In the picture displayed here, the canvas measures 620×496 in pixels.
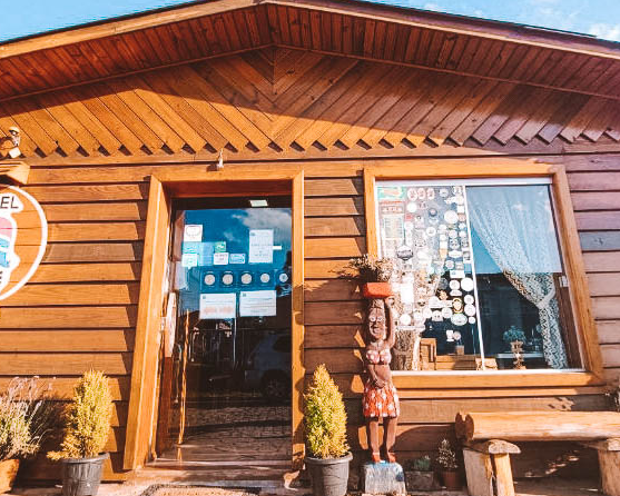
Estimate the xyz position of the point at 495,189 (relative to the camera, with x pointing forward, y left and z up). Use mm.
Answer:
(5099, -2005, 642)

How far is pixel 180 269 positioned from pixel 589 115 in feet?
16.2

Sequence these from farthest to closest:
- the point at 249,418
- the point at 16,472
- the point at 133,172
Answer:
the point at 249,418 > the point at 133,172 > the point at 16,472

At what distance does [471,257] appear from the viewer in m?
4.94

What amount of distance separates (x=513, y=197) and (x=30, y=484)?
5568 mm

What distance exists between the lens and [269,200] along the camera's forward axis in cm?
568

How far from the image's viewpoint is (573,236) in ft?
16.0

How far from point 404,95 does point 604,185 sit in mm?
2303

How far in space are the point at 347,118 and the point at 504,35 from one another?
1.73 metres

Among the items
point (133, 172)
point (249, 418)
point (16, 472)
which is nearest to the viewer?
point (16, 472)

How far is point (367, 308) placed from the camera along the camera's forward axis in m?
4.39

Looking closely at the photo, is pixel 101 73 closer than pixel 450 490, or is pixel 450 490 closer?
pixel 450 490

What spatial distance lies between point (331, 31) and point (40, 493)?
5.32m

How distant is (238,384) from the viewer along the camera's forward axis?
7.46m

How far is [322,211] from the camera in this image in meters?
4.83

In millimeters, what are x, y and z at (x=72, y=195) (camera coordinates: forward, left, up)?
(4806, 2590, 579)

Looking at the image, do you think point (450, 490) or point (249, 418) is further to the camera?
point (249, 418)

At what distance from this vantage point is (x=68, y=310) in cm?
452

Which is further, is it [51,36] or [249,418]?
[249,418]

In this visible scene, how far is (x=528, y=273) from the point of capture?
4911 millimetres

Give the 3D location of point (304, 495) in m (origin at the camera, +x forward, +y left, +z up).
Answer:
(3.90, 0.05, -2.05)

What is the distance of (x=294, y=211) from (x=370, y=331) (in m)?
1.45

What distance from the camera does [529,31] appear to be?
463 cm
